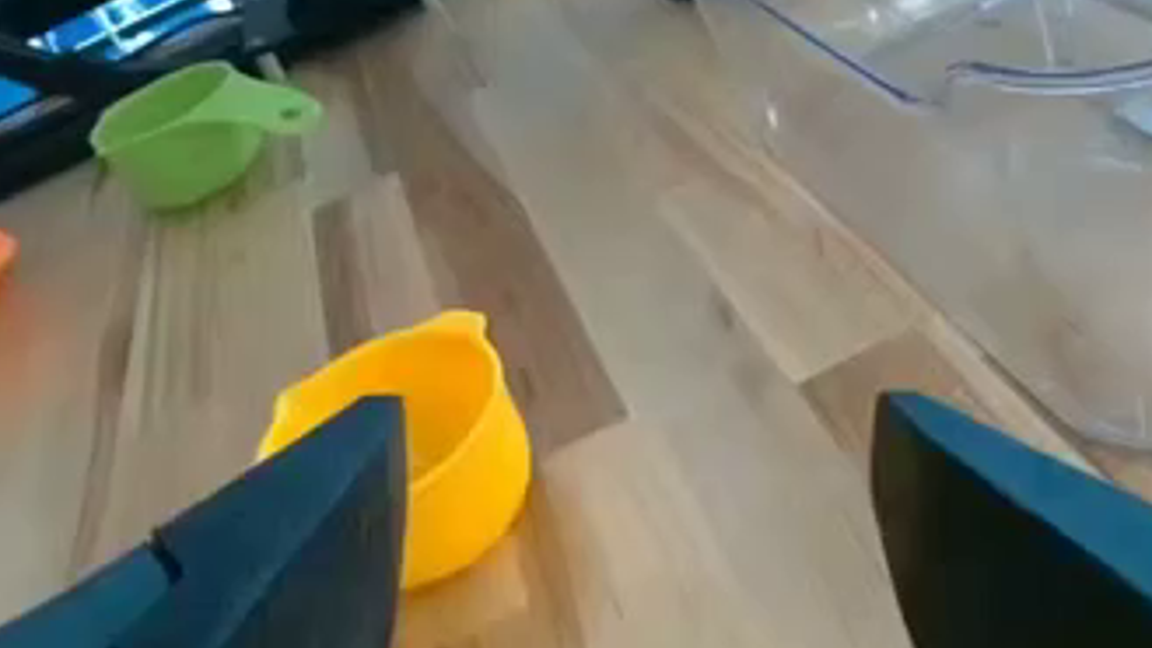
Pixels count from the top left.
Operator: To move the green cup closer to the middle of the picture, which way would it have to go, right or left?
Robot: right
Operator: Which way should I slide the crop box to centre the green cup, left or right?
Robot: left
